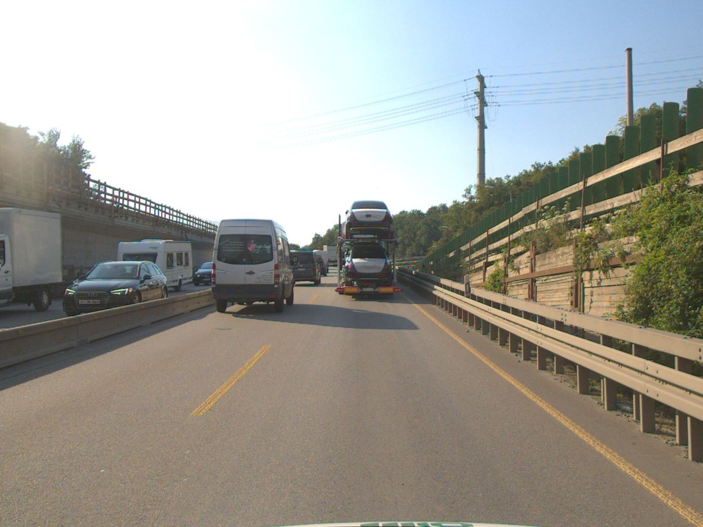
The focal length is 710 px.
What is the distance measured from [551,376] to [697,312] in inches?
104

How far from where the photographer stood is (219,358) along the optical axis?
1149cm

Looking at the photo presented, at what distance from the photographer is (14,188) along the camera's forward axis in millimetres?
31653

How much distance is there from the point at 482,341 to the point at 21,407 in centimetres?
884

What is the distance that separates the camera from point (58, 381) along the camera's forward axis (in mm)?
9324

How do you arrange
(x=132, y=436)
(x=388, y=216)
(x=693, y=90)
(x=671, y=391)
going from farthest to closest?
(x=388, y=216), (x=693, y=90), (x=132, y=436), (x=671, y=391)

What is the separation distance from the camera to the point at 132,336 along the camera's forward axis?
14547mm

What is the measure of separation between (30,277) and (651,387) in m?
18.5

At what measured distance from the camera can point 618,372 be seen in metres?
7.26

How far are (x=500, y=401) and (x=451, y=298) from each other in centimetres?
1273

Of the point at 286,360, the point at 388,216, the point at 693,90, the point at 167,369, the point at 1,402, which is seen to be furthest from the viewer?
the point at 388,216

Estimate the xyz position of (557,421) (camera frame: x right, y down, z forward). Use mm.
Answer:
(2074, 1521, 7076)

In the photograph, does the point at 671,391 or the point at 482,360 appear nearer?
the point at 671,391

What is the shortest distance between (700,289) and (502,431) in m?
2.63

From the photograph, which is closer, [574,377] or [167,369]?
[574,377]

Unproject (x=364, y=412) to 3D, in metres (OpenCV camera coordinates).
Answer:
(0.13, 1.47, 7.39)

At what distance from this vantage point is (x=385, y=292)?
2702 centimetres

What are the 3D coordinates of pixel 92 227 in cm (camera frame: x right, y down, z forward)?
(-1545, -205, 4296)

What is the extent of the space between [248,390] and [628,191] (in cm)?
644

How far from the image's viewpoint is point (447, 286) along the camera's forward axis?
23.1 m

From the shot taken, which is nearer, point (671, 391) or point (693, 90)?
point (671, 391)

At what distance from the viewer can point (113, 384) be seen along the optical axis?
8.93 metres

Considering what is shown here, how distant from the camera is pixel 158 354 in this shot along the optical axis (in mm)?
11863
